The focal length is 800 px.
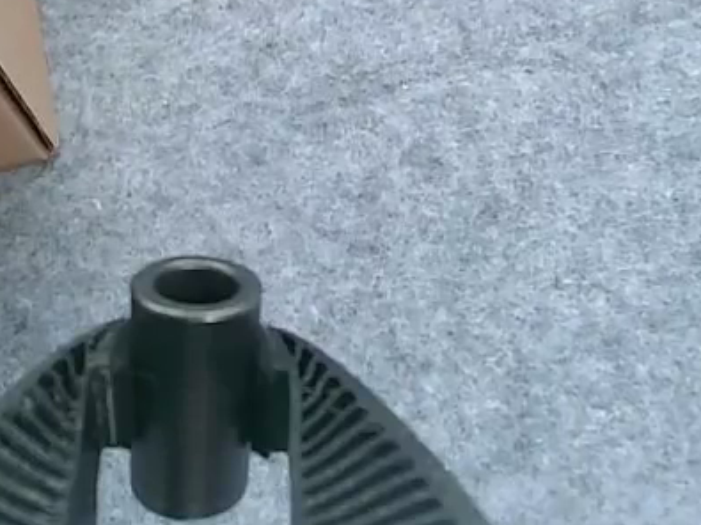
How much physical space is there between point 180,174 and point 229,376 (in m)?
0.093

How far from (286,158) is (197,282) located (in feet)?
0.264

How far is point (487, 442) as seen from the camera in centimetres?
17.7

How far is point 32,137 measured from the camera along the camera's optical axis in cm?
18.4

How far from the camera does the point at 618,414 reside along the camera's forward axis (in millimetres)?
179

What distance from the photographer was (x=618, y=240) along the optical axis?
0.626 feet

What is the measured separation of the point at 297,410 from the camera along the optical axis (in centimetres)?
10.7

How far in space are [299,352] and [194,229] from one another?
0.080 m

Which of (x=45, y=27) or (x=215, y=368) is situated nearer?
(x=215, y=368)

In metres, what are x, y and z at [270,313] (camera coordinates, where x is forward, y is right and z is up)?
(0.185, -0.018, -0.012)

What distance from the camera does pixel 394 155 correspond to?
0.645 feet

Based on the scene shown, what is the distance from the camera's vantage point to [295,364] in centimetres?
11.7

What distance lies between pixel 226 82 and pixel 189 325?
110 millimetres

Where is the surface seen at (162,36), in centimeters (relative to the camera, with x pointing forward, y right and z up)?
(20.7, -5.0, 6.0)

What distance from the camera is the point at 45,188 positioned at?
0.194m

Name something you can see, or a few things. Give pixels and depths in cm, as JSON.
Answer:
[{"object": "black held sleeve", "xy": [190, 396], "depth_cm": 11.4}]

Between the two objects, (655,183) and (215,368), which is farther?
(655,183)
